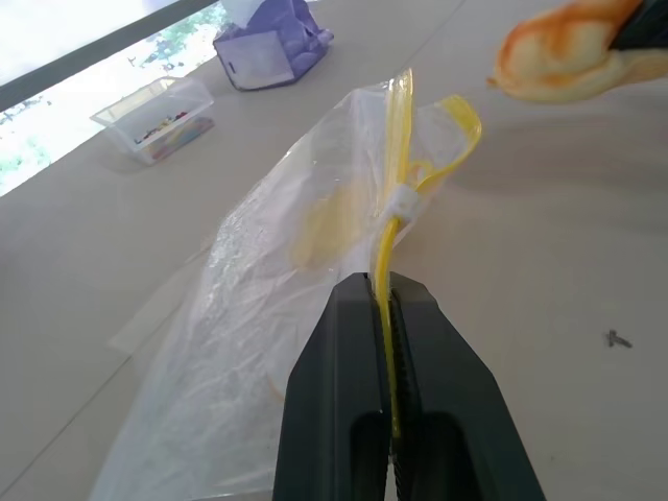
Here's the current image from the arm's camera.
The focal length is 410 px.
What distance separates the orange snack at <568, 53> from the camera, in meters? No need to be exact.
0.18 meters.
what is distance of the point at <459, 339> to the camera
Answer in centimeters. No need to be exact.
7 centimeters.
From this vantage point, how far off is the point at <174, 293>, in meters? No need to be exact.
0.25 meters.
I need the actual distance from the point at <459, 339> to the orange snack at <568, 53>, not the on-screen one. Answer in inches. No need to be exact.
7 inches.
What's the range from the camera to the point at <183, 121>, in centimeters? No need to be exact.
41 centimeters.
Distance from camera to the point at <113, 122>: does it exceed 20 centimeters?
Yes.
